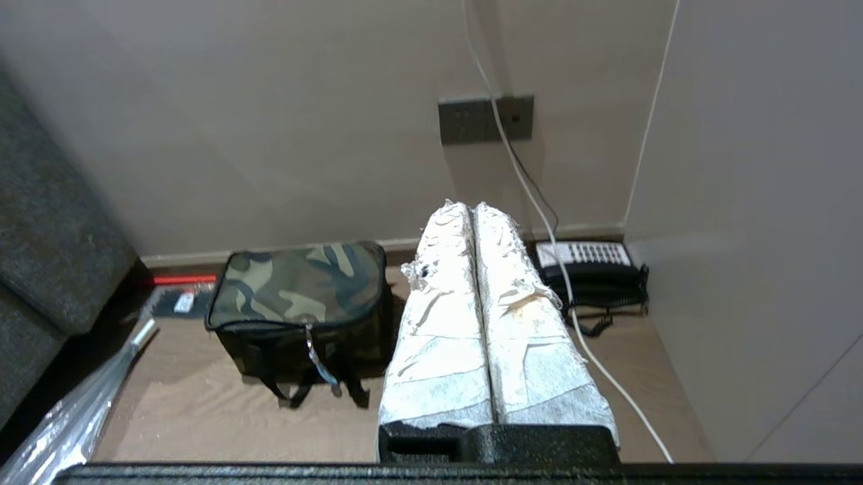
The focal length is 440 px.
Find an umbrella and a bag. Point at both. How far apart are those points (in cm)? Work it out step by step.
Umbrella: at (58, 446), depth ≈ 74.3 cm
Bag: at (298, 318), depth ≈ 75.3 cm
Gap in the image plane ≈ 46.8 cm
Depth gap = 75.3 − 74.3 = 1.0 cm
Distance = √(gap in the image plane² + depth gap²) = √(46.8² + 1.0²) = 46.8 cm
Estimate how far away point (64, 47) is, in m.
0.720
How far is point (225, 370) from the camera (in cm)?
88.4
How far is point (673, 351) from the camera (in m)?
0.787
